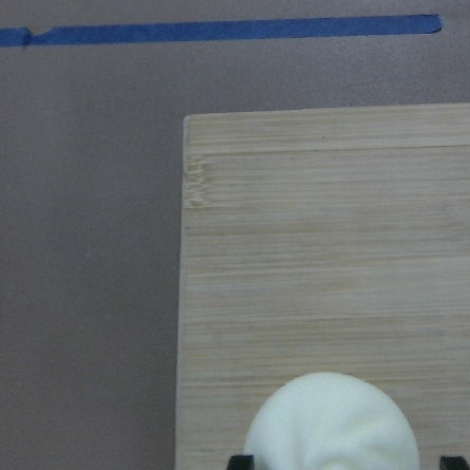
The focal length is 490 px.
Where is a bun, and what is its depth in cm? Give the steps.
Location: (332, 421)
Opposite edges: (252, 421), (408, 421)
Apparent span = 408 - 252 = 156 px
Real span ≈ 5.3 cm
Distance = focal length · real span / apparent span = 490 · 5.3 / 156 = 16.6 cm
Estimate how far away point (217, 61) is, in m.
0.227
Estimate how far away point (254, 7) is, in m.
0.234
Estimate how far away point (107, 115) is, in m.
0.221
